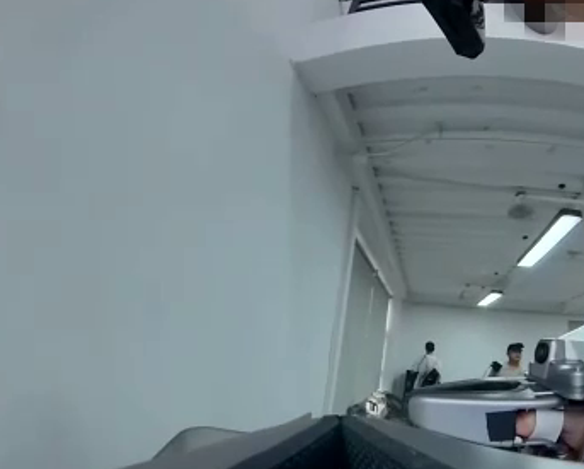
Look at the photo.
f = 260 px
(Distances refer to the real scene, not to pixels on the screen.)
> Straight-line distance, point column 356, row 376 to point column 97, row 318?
About 2987mm.
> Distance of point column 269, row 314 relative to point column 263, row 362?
About 202mm.
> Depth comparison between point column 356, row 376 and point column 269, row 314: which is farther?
Point column 356, row 376.
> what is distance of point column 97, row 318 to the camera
About 480mm.
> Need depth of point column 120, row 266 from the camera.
About 544mm.
